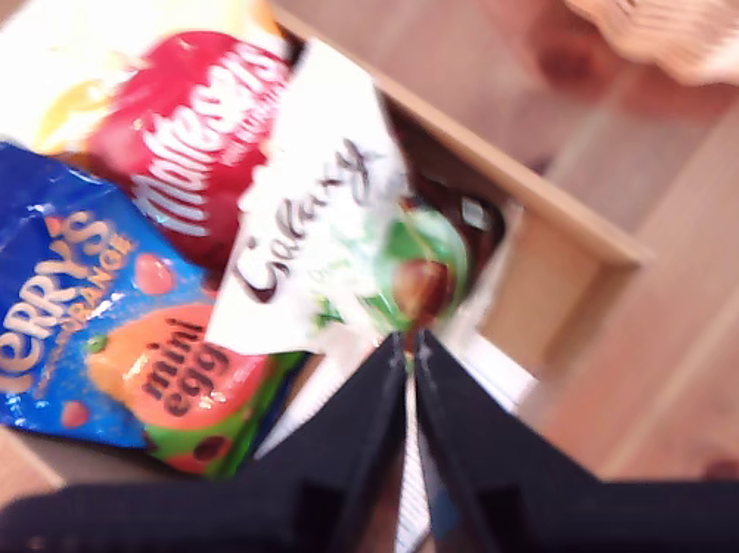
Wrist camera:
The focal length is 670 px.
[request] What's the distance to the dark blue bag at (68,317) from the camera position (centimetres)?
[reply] ~26.1 cm
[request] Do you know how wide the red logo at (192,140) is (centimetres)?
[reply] ~5.7 cm
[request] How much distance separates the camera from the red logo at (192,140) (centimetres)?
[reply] ~25.5 cm
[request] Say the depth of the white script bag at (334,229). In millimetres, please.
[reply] ~247 mm
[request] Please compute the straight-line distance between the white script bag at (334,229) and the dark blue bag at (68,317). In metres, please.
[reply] ~0.111 m
